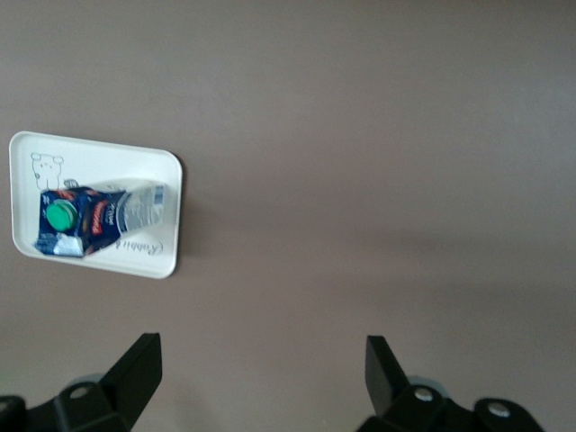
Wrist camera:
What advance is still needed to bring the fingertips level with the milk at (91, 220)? Approx. 26.8 cm.
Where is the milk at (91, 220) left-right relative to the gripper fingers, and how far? Left: 23.1 cm.
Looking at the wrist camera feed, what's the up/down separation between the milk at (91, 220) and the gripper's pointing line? Up: 2.5 cm.
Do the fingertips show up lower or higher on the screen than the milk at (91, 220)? Lower.
